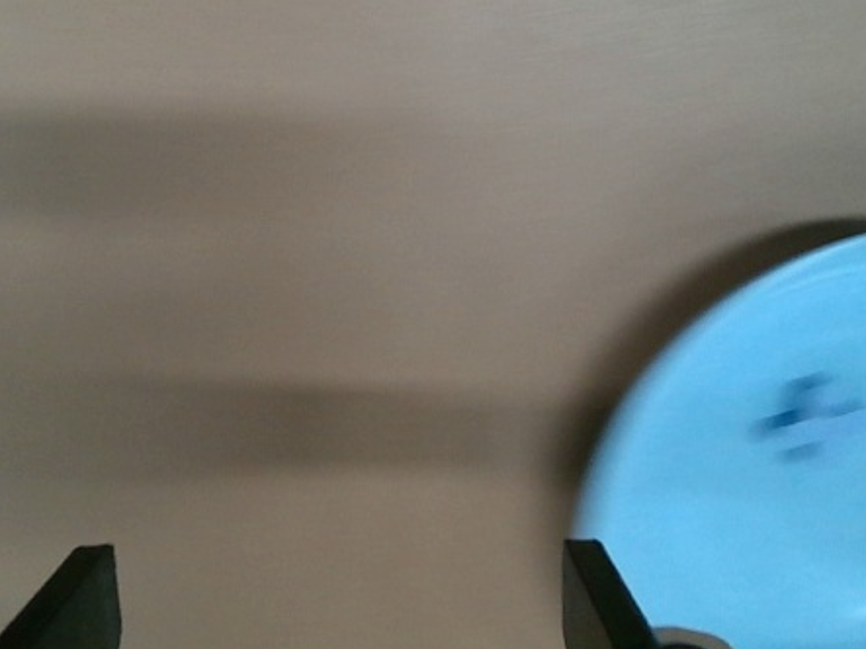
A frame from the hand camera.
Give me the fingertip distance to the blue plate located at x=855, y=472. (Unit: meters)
Around 0.190 m.

